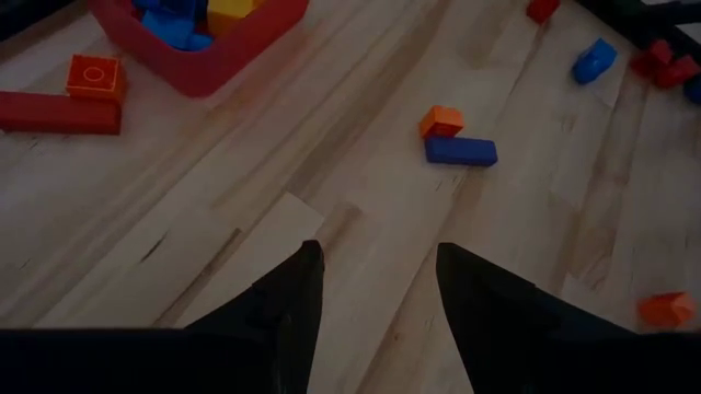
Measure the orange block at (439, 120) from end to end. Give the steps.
Real span ≈ 4.1 cm
Endpoints: (420, 121), (462, 120)
Span in the image = sqrt((462 - 420)^2 + (121 - 120)^2) = 42 px
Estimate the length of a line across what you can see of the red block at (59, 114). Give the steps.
Real span ≈ 2.8 cm
Endpoints: (59, 132), (60, 95)
Span in the image = sqrt((60 - 59)^2 + (132 - 95)^2) = 37 px
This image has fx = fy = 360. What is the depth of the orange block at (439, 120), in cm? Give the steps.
Depth = focal length * real span / span in the image = 360 * 4.1 / 42 = 35.1 cm
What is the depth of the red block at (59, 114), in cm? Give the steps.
Depth = focal length * real span / span in the image = 360 * 2.8 / 37 = 27.2 cm
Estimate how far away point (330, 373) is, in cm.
26.4
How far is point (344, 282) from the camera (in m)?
0.291
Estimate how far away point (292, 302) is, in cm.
6.8
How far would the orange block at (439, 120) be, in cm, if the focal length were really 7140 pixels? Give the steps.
Depth = focal length * real span / span in the image = 7140 * 4.1 / 42 = 697.0 cm
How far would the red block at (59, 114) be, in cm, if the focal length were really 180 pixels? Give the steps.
Depth = focal length * real span / span in the image = 180 * 2.8 / 37 = 13.6 cm
